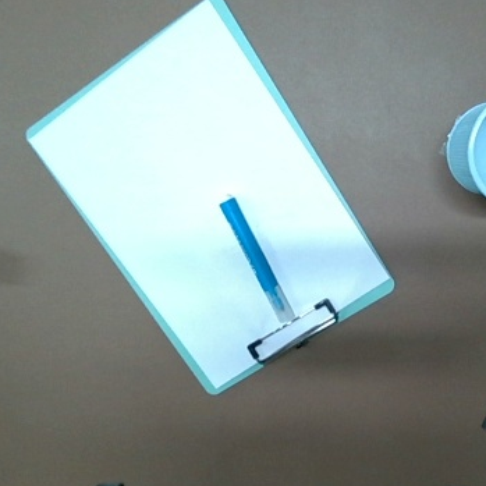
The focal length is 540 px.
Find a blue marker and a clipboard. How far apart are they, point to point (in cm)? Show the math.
Blue marker: at (230, 206), depth ~ 49.4 cm
Clipboard: at (187, 126), depth ~ 49.1 cm
Gap across the image ~ 8.3 cm
Depth gap = 49.4 - 49.1 = 0.3 cm
Total distance = sqrt(gap across the image**2 + depth gap**2) = sqrt(8.3**2 + 0.3**2) = 8.3 cm
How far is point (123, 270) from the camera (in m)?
0.527
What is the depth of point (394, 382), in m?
0.547
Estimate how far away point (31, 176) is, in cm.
50.8
